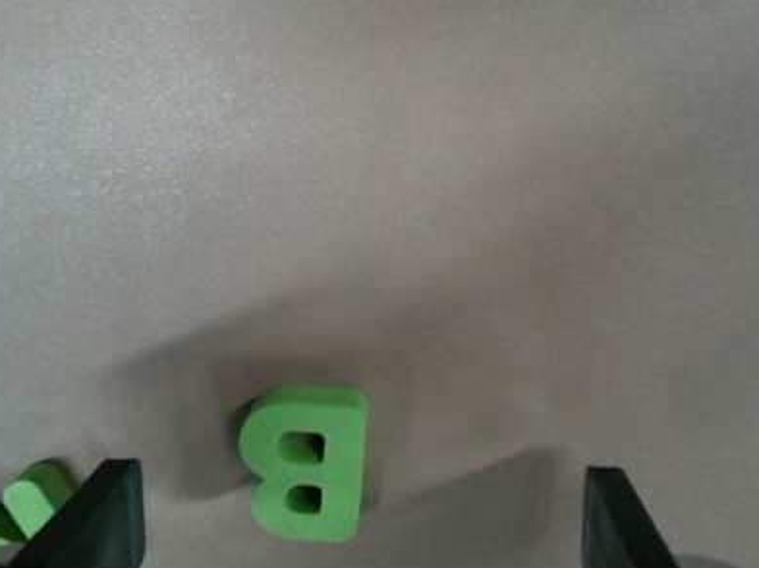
- If the gripper were to line up with the small green letter near column 304, row 433, would it shift left or right?
- Left.
- Find the gripper-frame vertical offset from the pointing axis to the small green letter near column 304, row 433.
- Up: 1.8 centimetres.
